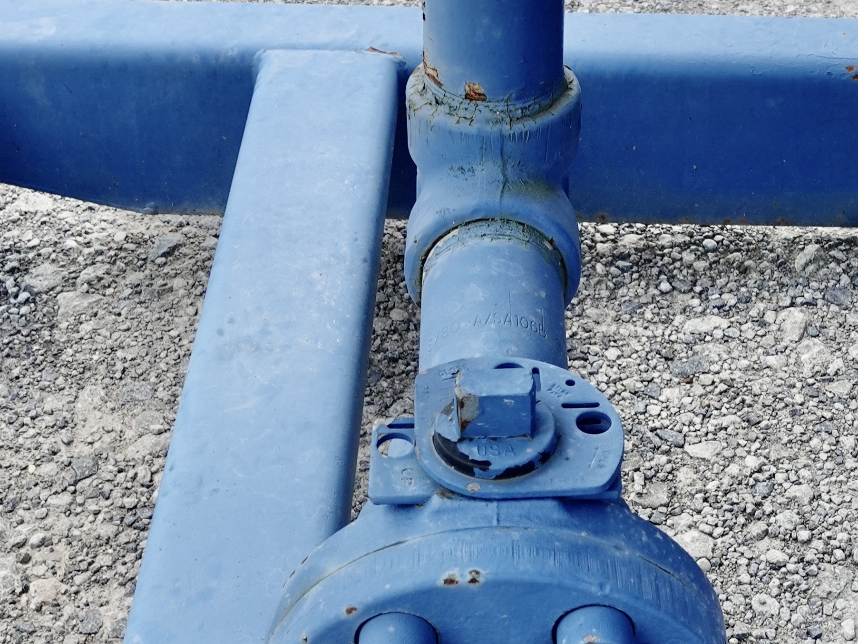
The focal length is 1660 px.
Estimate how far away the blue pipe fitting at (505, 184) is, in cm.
75.3
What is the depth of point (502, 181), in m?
0.715
